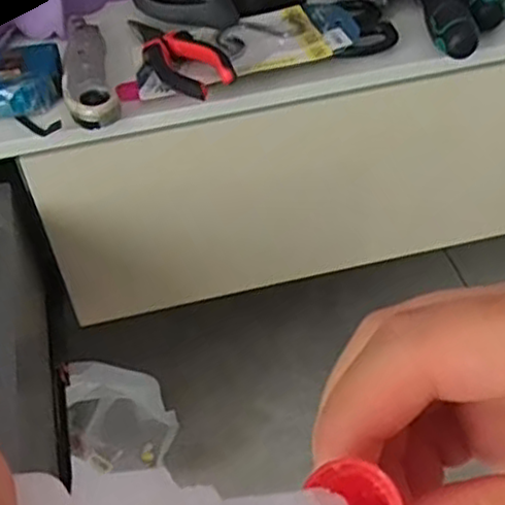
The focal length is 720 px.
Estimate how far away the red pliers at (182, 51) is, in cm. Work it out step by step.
Edges: (129, 22), (235, 79)
Actual span parallel to the image plane ≈ 9.5 cm
Apparent span = sqrt((235 - 129)^2 + (79 - 22)^2) = 120 px
Depth = focal length * actual span / apparent span = 720 * 9.5 / 120 = 57.0 cm
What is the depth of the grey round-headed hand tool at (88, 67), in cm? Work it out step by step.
Edges: (72, 21), (98, 128)
Actual span parallel to the image plane ≈ 8.8 cm
Apparent span = sqrt((98 - 72)^2 + (128 - 21)^2) = 110 px
Depth = focal length * actual span / apparent span = 720 * 8.8 / 110 = 57.6 cm
